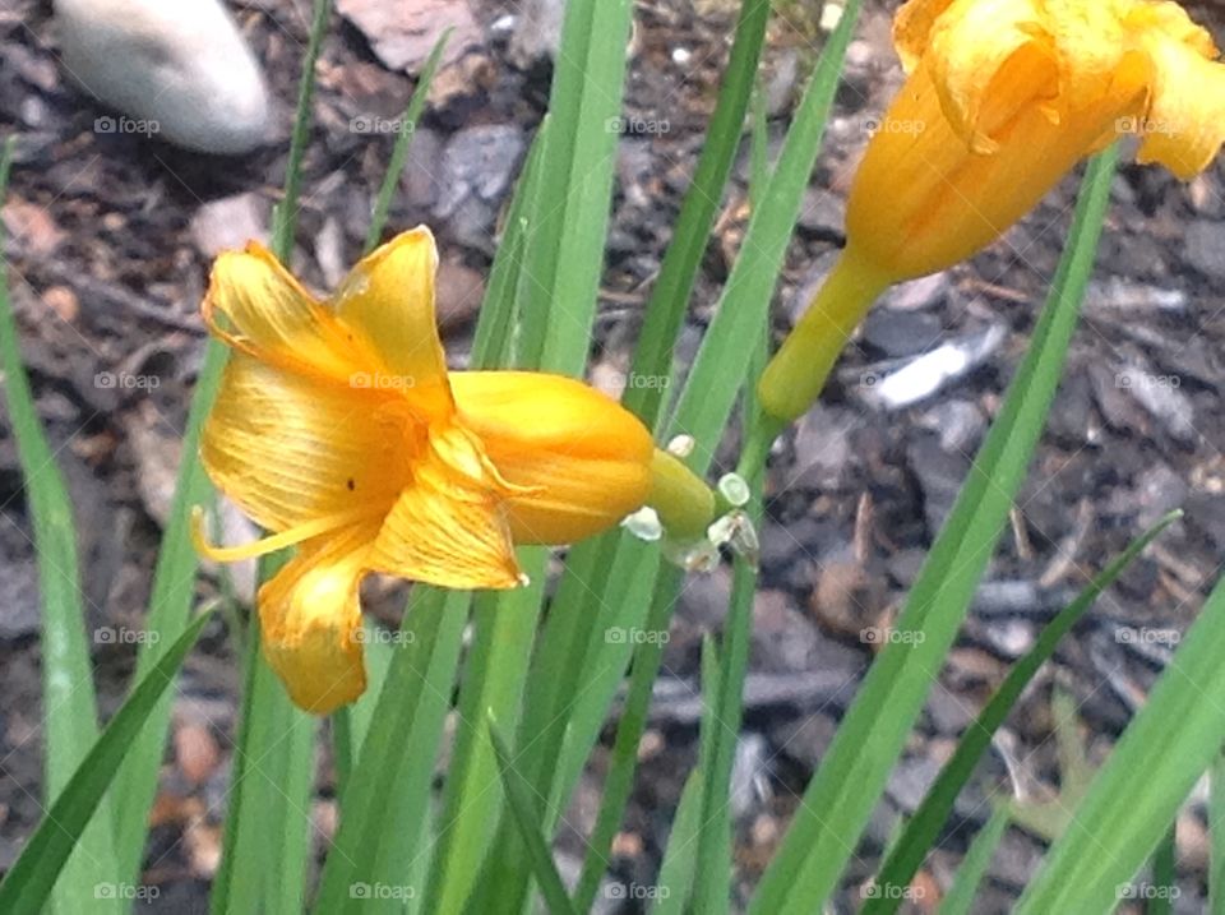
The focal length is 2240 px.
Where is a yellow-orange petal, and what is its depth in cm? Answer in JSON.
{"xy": [303, 447], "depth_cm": 29.6}
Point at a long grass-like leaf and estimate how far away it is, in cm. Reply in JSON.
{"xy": [935, 595], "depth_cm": 39.1}
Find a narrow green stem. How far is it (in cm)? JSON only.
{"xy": [819, 337], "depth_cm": 32.6}
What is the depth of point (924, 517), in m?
0.587
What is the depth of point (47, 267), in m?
0.581
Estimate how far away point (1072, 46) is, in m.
0.289
